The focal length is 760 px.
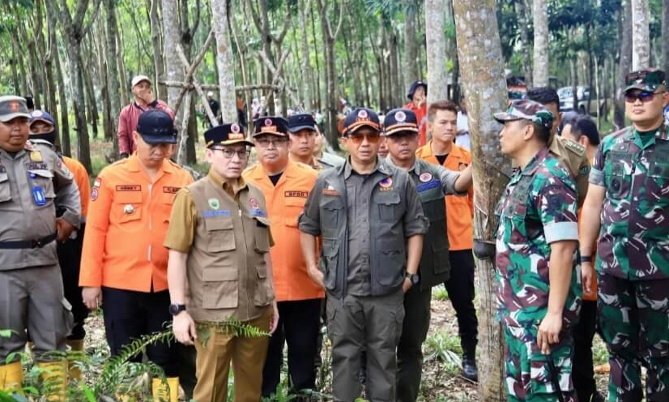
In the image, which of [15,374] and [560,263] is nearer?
[560,263]

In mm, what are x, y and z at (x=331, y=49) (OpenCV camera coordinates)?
(-65, -3556, 17965)

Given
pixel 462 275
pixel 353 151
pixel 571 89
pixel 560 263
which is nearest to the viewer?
pixel 560 263

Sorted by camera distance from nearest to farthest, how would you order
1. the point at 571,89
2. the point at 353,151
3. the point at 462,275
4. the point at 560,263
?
the point at 560,263
the point at 353,151
the point at 462,275
the point at 571,89

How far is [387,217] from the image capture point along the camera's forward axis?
4438 millimetres

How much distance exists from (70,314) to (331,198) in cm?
191

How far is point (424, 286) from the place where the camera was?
4929 mm

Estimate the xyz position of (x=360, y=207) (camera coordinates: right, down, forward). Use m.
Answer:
(0.15, 0.04, 4.46)

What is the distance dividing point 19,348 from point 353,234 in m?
2.18

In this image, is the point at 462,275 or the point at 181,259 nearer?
the point at 181,259

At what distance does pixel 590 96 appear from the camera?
3190 centimetres

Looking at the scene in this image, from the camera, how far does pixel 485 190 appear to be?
441cm

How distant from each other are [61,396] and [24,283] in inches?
47.2

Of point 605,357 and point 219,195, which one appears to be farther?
point 605,357

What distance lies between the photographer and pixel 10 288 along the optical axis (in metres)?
4.61

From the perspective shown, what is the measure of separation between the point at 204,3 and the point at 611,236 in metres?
26.1

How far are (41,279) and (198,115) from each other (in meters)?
27.4

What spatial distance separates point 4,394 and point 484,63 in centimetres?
300

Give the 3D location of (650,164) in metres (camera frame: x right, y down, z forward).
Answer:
(1.77, -0.21, 4.26)

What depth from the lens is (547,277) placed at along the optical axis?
12.4 feet

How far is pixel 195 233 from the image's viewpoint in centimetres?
425

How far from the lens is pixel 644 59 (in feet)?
34.2

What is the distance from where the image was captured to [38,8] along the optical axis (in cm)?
1738
